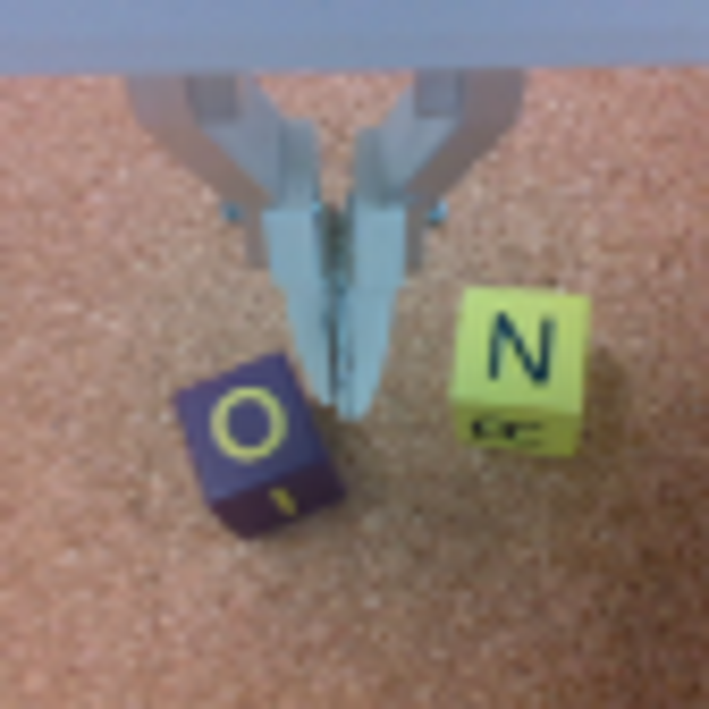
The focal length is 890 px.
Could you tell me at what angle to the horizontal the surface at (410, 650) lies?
0°.
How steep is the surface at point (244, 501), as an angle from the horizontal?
86°.
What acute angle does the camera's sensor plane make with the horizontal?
27°.
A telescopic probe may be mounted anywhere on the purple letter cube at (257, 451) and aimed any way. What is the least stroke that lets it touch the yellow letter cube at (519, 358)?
3 centimetres.
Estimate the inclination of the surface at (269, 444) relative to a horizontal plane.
0°.
